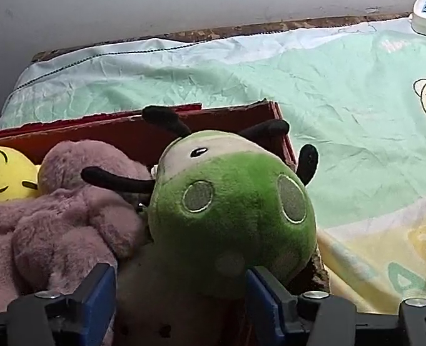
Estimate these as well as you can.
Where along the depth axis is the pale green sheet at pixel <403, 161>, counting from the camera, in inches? I'd say 17.9 inches.
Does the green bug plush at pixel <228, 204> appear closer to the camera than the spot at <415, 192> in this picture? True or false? true
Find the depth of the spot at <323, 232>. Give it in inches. 15.2 inches or so.
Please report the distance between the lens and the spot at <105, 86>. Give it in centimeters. 59.9 centimeters, roughly.
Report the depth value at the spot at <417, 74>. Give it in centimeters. Close to 56.7 centimeters.
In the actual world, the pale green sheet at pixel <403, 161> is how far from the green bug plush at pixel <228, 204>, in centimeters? About 32.5 centimeters, straight-line.
